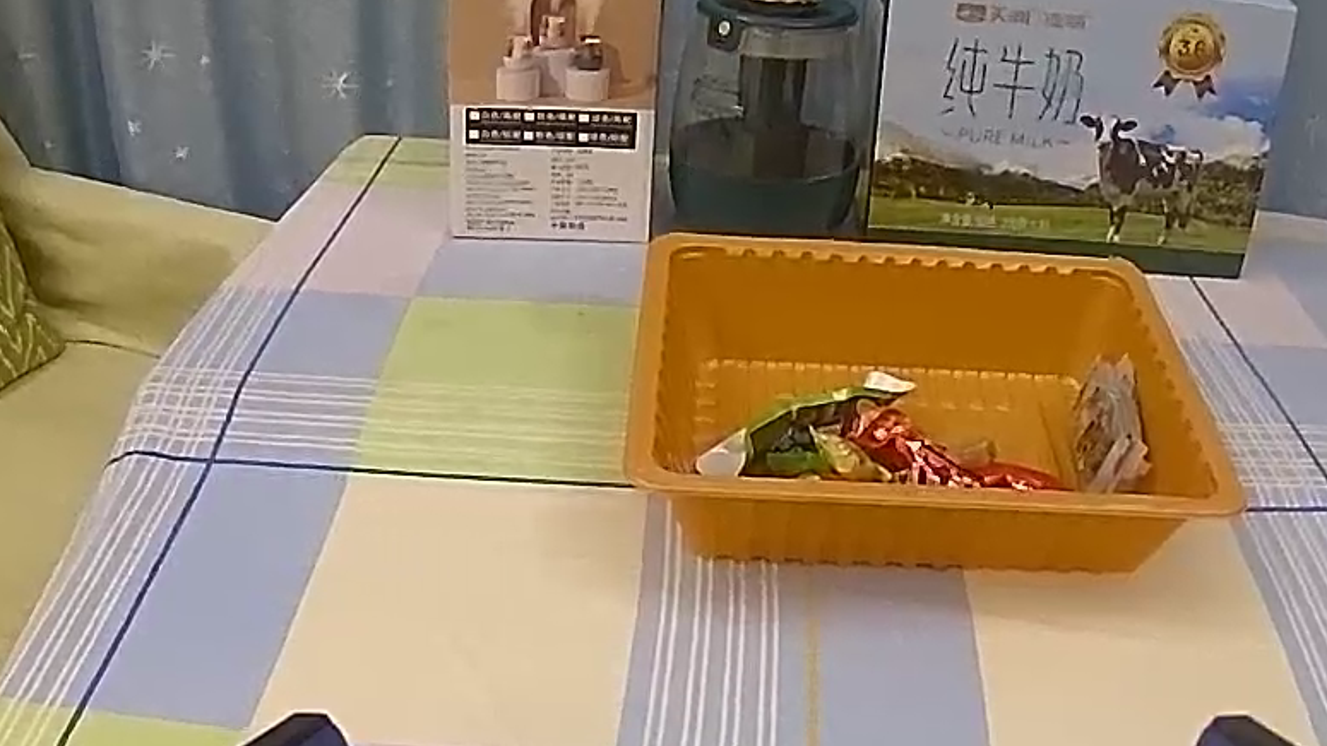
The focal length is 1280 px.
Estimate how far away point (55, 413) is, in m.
1.17
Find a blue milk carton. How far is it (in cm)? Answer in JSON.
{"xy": [1072, 103], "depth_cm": 80.1}
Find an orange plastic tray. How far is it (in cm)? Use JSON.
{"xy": [910, 283], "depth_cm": 69.3}
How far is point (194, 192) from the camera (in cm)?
137.5
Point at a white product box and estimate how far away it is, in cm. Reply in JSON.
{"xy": [559, 112], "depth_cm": 79.2}
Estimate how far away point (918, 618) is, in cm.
55.9
